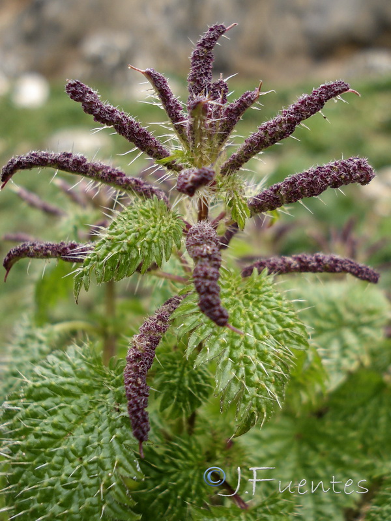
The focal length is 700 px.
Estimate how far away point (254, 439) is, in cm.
22.1
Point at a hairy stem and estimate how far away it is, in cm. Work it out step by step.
Position in the image: (110, 323)
Edges: (106, 365), (110, 281)
Size in pixels = sqrt((110 - 106)^2 + (365 - 281)^2) = 84 px
Real size: about 3.0 cm
Depth = focal length * real size / size in pixels = 700 * 3.0 / 84 = 25.0 cm
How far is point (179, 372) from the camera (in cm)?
18.3
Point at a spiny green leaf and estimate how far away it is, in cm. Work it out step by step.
Position in the image: (250, 350)
Edges: (237, 274), (257, 421)
Size in pixels = sqrt((257 - 237)^2 + (421 - 274)^2) = 148 px
Real size: about 3.5 cm
Depth = focal length * real size / size in pixels = 700 * 3.5 / 148 = 16.6 cm
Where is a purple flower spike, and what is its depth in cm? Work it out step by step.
Position in the image: (143, 365)
Edges: (141, 455), (168, 299)
Size in pixels = sqrt((168 - 141)^2 + (455 - 299)^2) = 158 px
Real size: about 3.6 cm
Depth = focal length * real size / size in pixels = 700 * 3.6 / 158 = 15.9 cm
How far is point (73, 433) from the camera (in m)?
0.172
